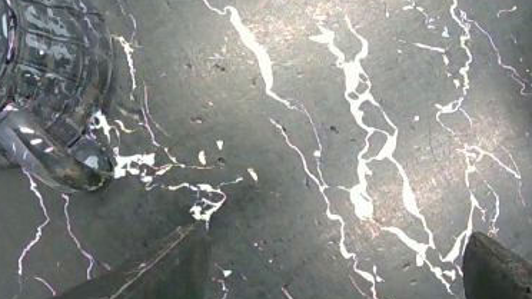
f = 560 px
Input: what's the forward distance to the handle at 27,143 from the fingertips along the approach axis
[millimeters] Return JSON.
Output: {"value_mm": 61}
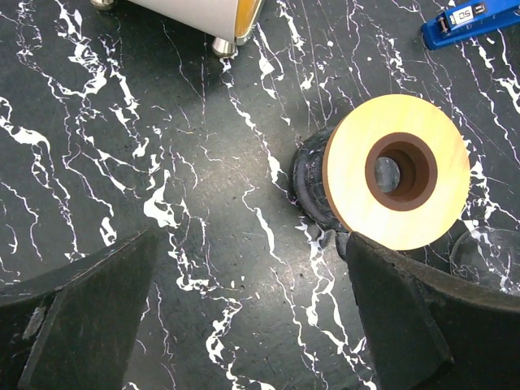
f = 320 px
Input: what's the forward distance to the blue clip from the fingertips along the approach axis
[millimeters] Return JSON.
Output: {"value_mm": 287}
